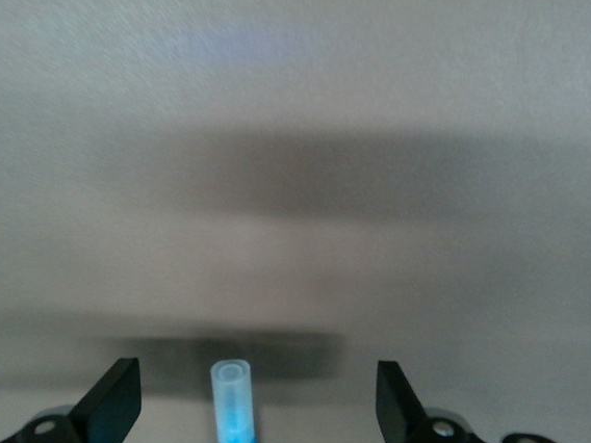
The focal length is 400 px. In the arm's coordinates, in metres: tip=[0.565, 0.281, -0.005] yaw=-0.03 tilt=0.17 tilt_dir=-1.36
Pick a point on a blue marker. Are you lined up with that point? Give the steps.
Blue marker: at (230, 373)
Going straight down, the gripper lands at: (263, 368)
Error right in the image ≈ -0.013 m
Error up in the image ≈ 0.002 m
Image right, in the arm's axes = (cos(yaw), sin(yaw)) = (cos(-0.03), sin(-0.03)) = (1.000, -0.030)
Image up, in the arm's axes = (-sin(yaw), cos(yaw)) = (0.030, 1.000)
Move = error right × image right + error up × image up = -0.013 × (1.000, -0.030) + 0.002 × (0.030, 1.000) = (-0.013, 0.002) m
New position = tip + move = (0.565, 0.281) + (-0.013, 0.002) = (0.552, 0.283) m
Length of the move = √((-0.013)² + 0.002²) = 0.013 m
Lined up (within 0.02 m)? 0.013 < 0.02, so yes
